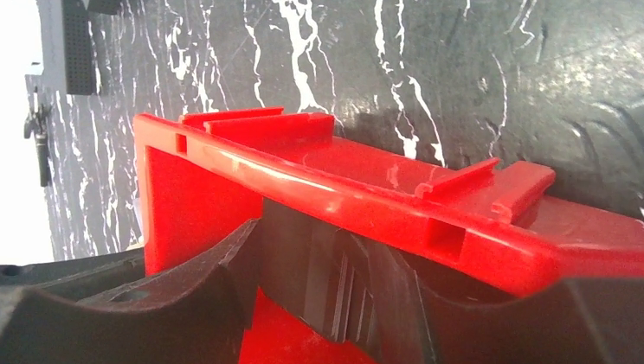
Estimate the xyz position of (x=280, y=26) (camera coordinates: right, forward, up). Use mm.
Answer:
(-23, 208, 87)

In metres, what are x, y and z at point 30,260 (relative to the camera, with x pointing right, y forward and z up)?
(-0.555, 0.704, -0.150)

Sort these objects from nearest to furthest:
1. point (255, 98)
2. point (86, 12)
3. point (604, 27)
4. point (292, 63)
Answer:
1. point (604, 27)
2. point (292, 63)
3. point (255, 98)
4. point (86, 12)

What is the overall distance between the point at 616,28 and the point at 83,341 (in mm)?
150

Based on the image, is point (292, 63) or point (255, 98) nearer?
point (292, 63)

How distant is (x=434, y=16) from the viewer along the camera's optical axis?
0.15 meters

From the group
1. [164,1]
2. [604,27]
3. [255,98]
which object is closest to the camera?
[604,27]

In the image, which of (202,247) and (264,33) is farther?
(264,33)

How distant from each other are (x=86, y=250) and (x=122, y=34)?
336 mm

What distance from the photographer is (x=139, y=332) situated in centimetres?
5.1

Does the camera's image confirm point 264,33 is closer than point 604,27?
No

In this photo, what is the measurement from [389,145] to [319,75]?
54mm

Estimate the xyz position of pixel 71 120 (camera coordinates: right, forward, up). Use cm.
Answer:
(-34.1, 50.2, 8.4)

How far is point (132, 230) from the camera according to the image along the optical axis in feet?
1.32

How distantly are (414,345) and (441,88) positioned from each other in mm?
103

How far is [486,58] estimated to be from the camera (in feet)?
0.45

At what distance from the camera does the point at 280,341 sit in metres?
0.18

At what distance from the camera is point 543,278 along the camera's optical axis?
0.07 m

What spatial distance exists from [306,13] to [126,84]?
0.25m

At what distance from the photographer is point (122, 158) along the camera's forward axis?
0.39 m

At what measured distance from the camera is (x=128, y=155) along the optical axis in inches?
14.96

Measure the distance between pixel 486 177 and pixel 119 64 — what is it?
1.233ft

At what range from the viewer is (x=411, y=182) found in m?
0.12
